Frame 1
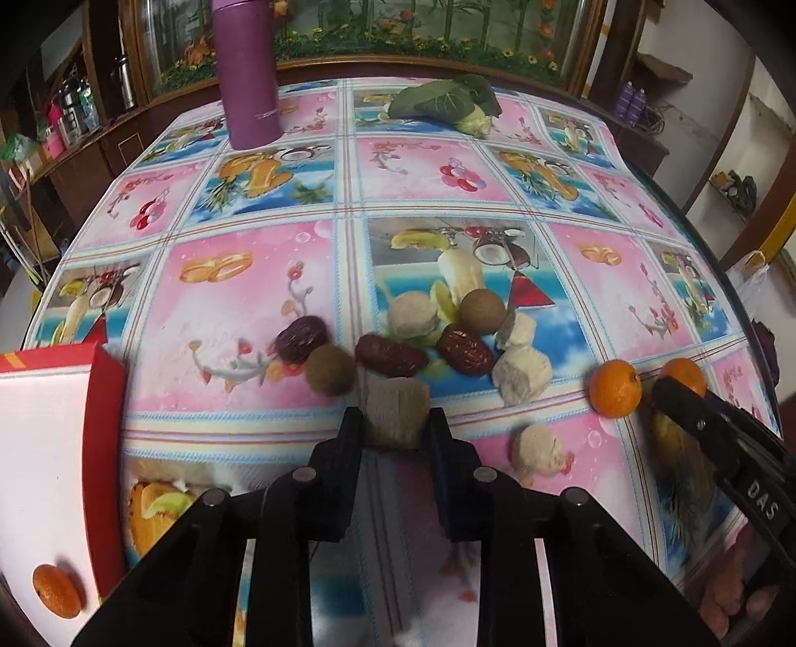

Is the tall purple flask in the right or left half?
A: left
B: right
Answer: A
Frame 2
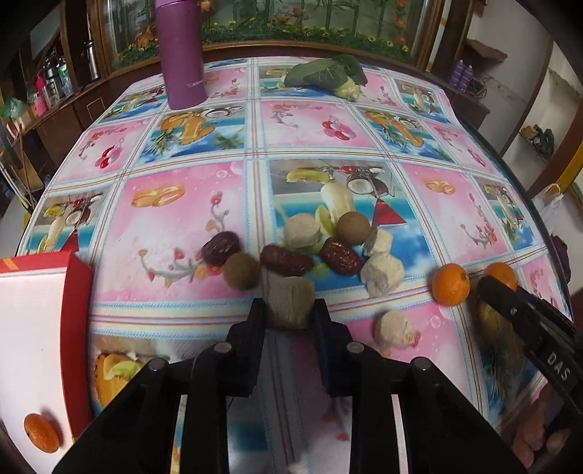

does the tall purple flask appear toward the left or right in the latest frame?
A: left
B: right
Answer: A
